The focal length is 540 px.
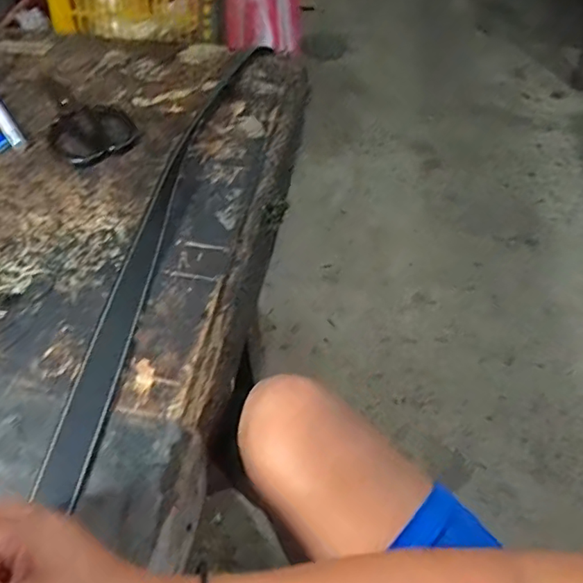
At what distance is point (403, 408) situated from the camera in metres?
1.301

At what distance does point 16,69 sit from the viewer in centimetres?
75.0

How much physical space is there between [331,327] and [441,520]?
1057 mm

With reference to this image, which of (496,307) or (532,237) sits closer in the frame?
(496,307)

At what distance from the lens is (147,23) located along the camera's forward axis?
3.036 ft

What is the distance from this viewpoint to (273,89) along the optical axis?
729mm

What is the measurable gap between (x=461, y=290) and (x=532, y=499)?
55.4cm

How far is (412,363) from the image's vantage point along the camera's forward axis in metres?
1.396

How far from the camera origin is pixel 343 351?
1.397 metres

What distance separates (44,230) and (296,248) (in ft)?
3.185

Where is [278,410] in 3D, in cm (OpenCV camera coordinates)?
(-1.0, 8.7, 40.2)

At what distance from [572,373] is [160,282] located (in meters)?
1.216

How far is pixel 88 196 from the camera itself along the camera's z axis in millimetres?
593

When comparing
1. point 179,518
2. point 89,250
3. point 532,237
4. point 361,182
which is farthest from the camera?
point 361,182

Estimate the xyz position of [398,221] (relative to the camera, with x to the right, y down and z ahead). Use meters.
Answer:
(0.340, -0.223, 1.747)

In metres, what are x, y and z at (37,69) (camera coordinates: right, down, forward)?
(-0.364, -0.317, 0.752)

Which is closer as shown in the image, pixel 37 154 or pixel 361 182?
pixel 37 154

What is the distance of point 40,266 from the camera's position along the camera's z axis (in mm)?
526

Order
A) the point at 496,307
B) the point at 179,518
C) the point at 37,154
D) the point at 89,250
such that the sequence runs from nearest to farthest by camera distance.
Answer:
the point at 179,518 < the point at 89,250 < the point at 37,154 < the point at 496,307

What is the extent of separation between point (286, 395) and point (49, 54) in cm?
67.9

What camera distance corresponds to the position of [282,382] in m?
0.427

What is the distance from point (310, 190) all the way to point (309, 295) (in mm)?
508

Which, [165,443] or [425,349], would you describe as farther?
[425,349]
